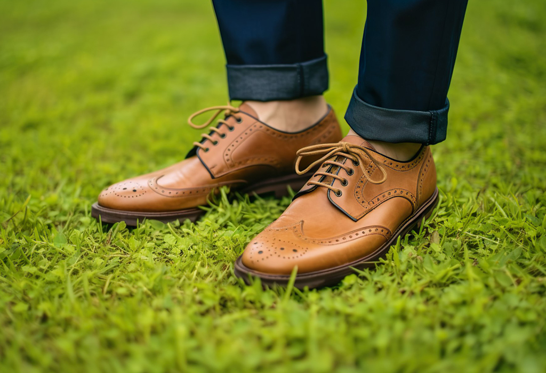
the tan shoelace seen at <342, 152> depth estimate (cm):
50.3
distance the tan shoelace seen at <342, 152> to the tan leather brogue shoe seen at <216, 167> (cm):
15.9
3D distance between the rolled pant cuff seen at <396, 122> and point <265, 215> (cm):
19.4
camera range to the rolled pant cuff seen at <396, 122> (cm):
48.5
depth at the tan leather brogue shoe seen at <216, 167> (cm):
58.1
